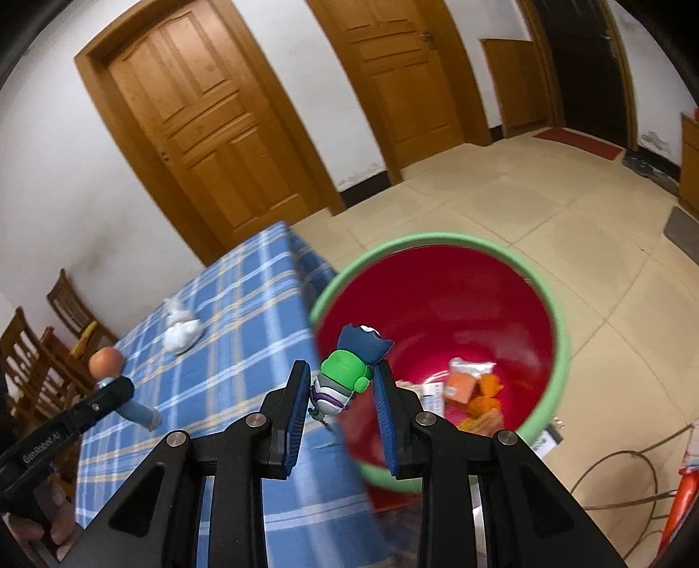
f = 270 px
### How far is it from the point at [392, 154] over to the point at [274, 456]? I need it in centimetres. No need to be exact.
178cm.

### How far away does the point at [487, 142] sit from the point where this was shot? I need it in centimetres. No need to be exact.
161cm.

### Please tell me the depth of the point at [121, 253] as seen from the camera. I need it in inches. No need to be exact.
51in.

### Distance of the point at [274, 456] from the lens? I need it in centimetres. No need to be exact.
6cm.

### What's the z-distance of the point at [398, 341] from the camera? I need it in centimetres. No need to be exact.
37cm.

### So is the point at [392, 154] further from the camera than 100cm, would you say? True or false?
True.

